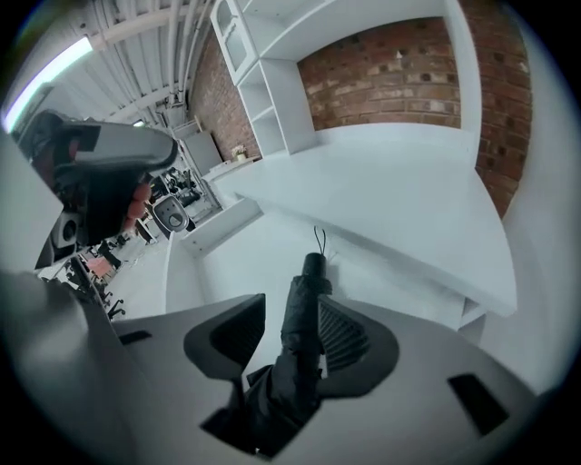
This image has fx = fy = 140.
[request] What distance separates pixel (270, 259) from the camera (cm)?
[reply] 29.2 centimeters
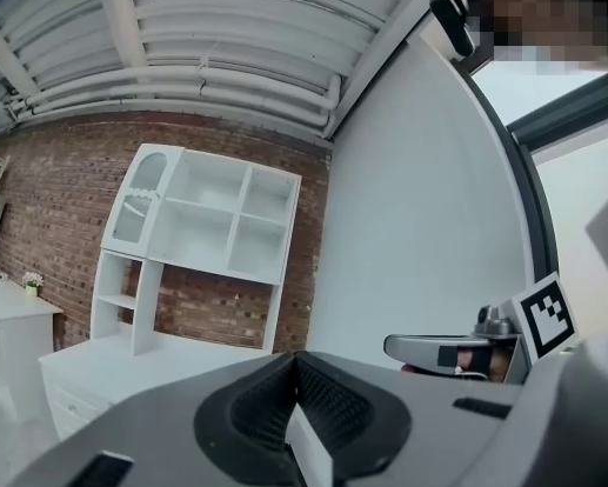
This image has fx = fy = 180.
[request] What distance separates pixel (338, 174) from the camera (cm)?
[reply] 134.3 centimeters
